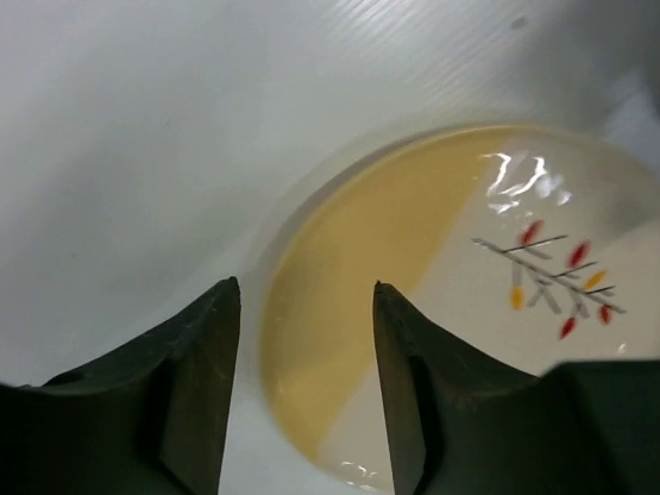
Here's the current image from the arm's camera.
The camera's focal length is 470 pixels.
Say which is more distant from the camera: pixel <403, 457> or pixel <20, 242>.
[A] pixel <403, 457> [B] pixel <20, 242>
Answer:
B
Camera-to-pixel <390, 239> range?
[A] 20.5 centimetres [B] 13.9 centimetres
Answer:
A
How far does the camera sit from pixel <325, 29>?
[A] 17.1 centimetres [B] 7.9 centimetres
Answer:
A
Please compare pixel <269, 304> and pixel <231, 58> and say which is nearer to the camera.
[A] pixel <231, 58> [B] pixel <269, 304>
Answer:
A
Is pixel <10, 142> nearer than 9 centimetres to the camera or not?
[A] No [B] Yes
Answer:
A
